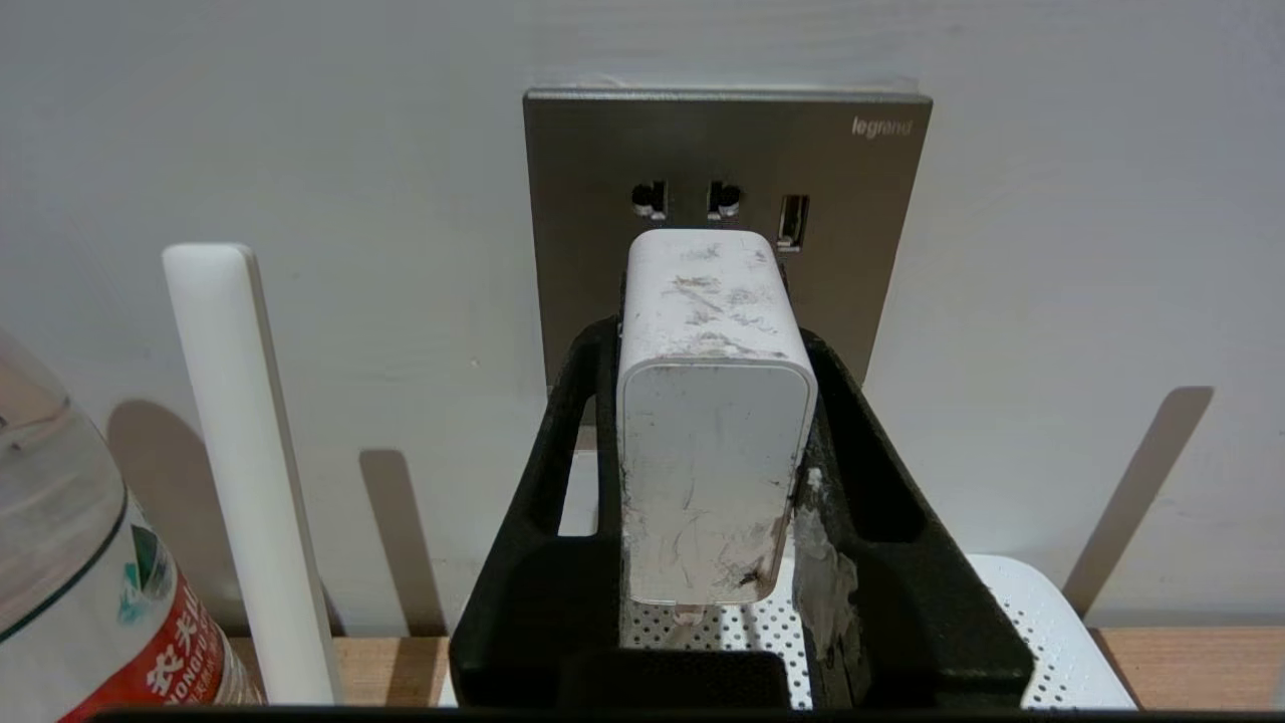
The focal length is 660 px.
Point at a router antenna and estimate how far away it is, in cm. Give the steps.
Location: (241, 453)
Opposite edges: (215, 482), (294, 465)
Apparent span = sqrt((294 - 215)**2 + (482 - 465)**2) = 81 px
Actual span ~ 1.4 cm
Depth = focal length * actual span / apparent span = 660 * 1.4 / 81 = 11.4 cm
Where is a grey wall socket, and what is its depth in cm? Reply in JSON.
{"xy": [601, 201], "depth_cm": 14.2}
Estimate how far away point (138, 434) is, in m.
0.189
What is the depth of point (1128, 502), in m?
0.212
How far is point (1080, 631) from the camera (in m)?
0.200
